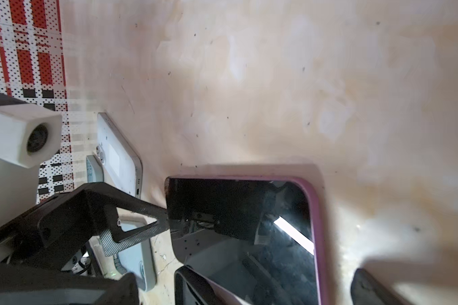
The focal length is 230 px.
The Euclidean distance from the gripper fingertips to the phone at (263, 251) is 0.030 m.
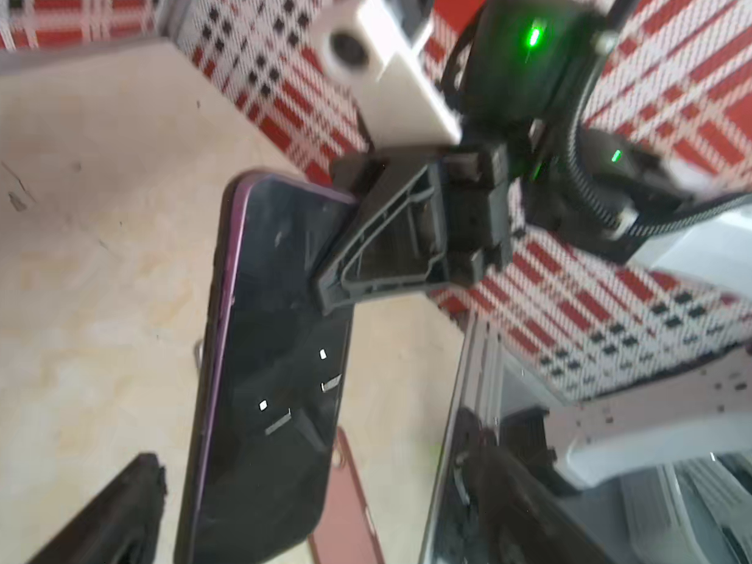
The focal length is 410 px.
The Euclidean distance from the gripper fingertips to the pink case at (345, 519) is 0.398 m.
